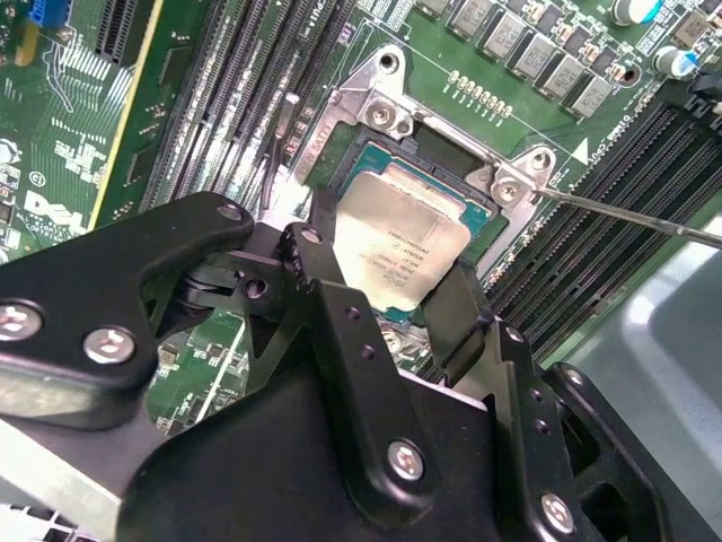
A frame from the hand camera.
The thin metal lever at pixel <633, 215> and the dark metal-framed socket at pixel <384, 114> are 8 centimeters apart.
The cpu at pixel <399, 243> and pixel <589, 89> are 7 centimeters apart.
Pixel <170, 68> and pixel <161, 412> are 15 centimeters apart.
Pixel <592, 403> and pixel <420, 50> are 10 centimeters apart.
